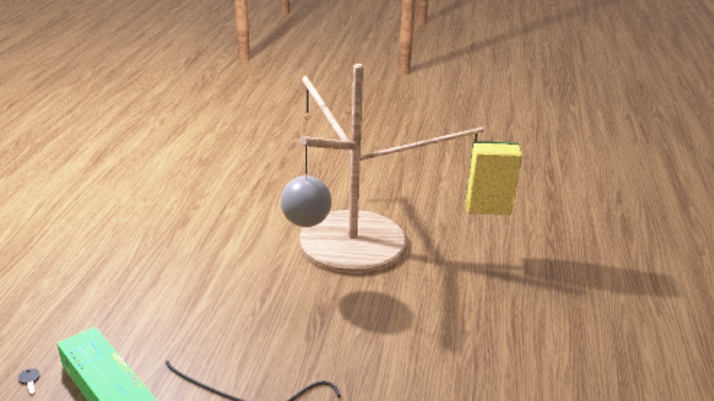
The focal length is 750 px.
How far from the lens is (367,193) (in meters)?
1.265

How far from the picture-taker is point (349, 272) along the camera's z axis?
105.8 cm

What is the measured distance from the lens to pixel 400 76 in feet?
5.688

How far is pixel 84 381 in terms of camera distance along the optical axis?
2.651 ft

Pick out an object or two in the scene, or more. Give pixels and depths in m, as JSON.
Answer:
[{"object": "sponge", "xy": [493, 177], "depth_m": 1.024}]

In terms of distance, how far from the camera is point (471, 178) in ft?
3.396

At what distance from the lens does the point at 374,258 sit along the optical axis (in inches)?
42.26

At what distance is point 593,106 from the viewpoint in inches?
63.28
